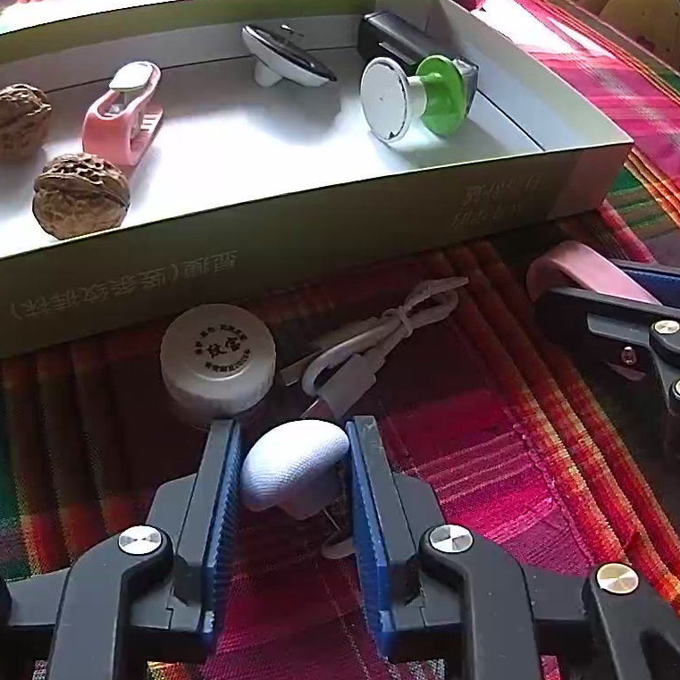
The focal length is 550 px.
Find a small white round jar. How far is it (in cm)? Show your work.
Pixel: (217, 359)
Opposite edges: (162, 375), (275, 347)
Size in the image = √((275 - 162)² + (375 - 347)²) = 116 px
Physical size ≈ 2.7 cm
Distance = focal length · physical size / size in the image = 550 · 2.7 / 116 = 12.8 cm
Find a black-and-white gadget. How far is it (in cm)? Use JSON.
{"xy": [287, 55], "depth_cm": 21.5}
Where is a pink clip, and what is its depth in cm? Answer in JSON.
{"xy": [123, 113], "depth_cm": 17.7}
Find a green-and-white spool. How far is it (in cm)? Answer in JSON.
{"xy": [421, 100], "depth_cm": 20.0}
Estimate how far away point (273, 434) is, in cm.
11.2
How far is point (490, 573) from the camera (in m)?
0.067
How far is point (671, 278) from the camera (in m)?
0.137
